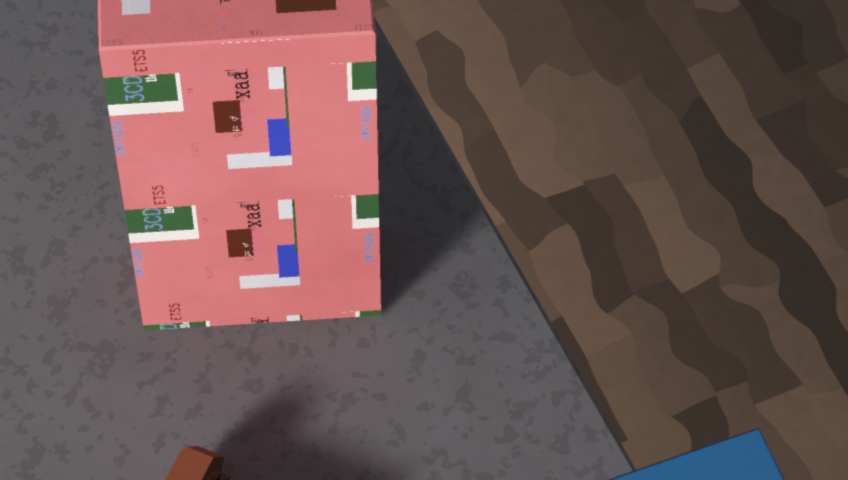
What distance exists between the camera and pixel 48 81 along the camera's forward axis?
1129 mm

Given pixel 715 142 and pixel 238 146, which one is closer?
pixel 238 146

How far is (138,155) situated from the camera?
97.4 cm

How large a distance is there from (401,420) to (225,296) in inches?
2.98

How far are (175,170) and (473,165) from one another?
1017 mm

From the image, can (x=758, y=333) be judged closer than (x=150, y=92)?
No

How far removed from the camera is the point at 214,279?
1.046m

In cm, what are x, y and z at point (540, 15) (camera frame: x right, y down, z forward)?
(8.0, -15.3, 205.6)

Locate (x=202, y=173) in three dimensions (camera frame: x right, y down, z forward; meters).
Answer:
(-0.073, -0.022, 0.986)

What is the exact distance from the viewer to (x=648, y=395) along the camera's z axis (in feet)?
6.256

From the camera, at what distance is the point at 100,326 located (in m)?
1.076

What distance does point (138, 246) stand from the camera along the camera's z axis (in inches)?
40.29

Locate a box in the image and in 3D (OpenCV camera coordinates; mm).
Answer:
(246,157), at (-58, -27, 980)

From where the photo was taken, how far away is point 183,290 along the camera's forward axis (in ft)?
3.449

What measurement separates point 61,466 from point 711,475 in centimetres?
39.4

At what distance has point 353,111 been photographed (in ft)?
3.153

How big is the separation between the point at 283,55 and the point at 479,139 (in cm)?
107.7

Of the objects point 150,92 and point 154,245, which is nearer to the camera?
point 150,92
